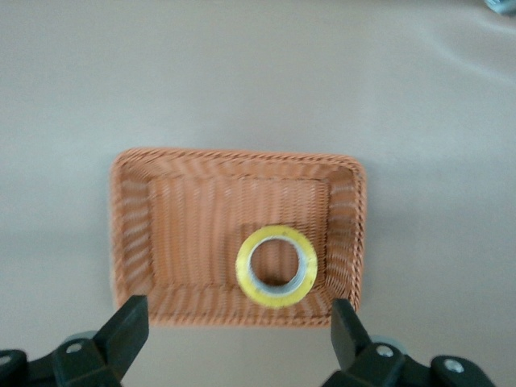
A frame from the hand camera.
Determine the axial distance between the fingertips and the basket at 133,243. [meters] 0.278
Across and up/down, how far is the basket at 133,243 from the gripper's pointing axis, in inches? 6.7 to the left and 1.1 down
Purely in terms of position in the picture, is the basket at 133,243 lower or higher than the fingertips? higher
